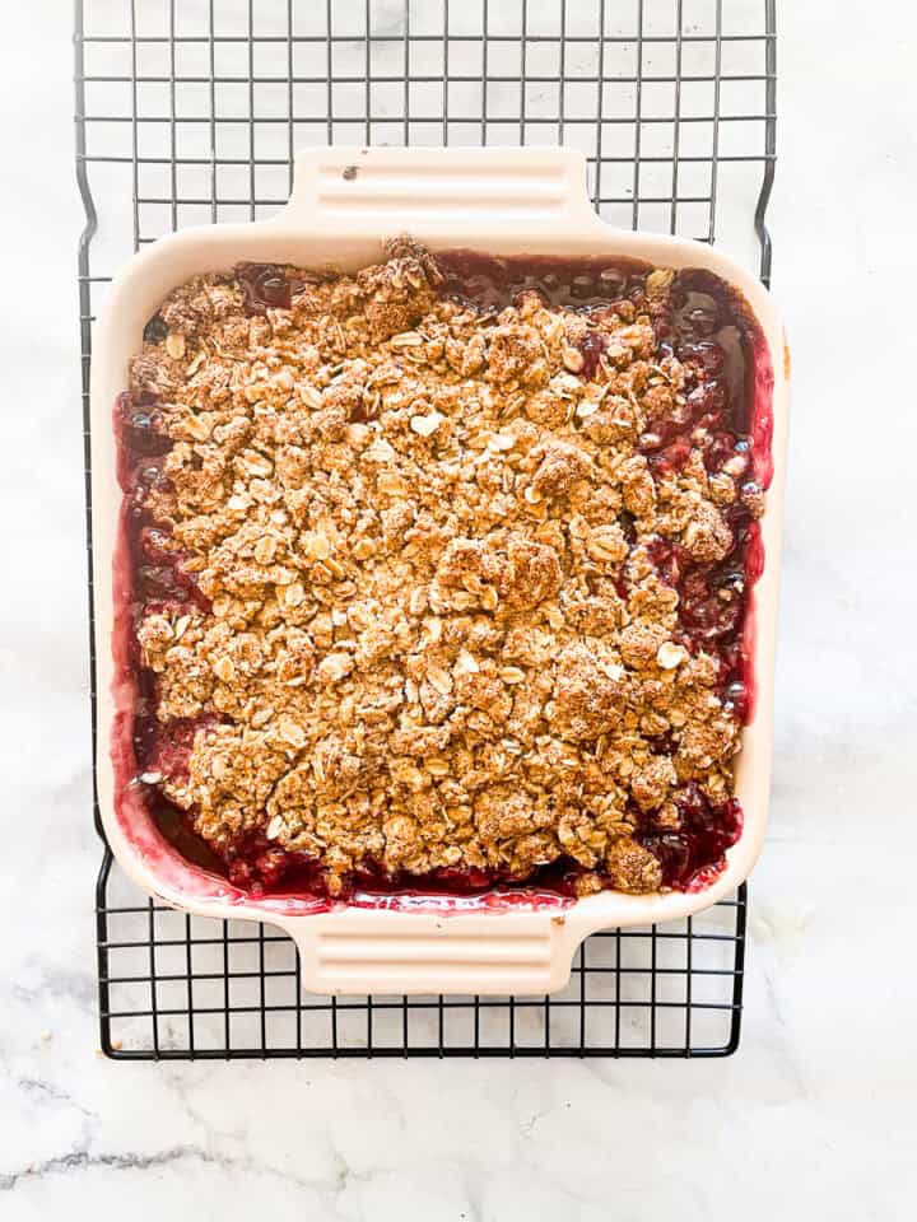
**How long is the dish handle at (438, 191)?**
9.9 cm.

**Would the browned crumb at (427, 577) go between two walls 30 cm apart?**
Yes.

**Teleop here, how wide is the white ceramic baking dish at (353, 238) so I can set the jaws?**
23.4 cm.

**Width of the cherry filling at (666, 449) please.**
26.1 cm.

